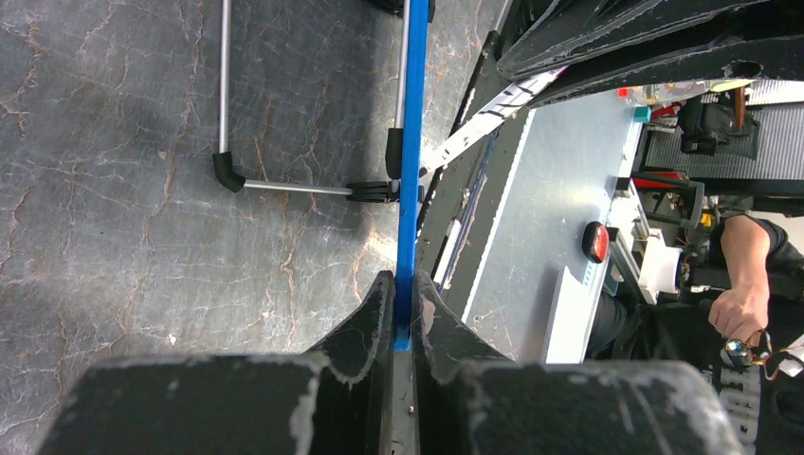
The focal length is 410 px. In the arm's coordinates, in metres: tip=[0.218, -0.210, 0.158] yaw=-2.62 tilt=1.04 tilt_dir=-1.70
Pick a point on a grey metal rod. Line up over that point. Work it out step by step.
Grey metal rod: pixel (225, 130)
Where the gripper would land: (228, 239)
Gap right in the image ≈ 0.000 m
Gap up in the image ≈ 0.066 m
Image right, in the arm's axes = (cos(yaw), sin(yaw)) = (cos(-2.62), sin(-2.62)) = (-0.867, -0.498)
Image up, in the arm's axes = (-sin(yaw), cos(yaw)) = (0.498, -0.867)
Move = gap right × image right + gap up × image up = 0.000 × (-0.867, -0.498) + 0.066 × (0.498, -0.867) = (0.033, -0.057) m
Goal = tip + move = (0.218, -0.210) + (0.033, -0.057) = (0.251, -0.267) m
Length of the move = √(0.033² + (-0.057)²) = 0.066 m
Lined up to begin with (within 0.02 m)? 0.066 ≥ 0.02, so no
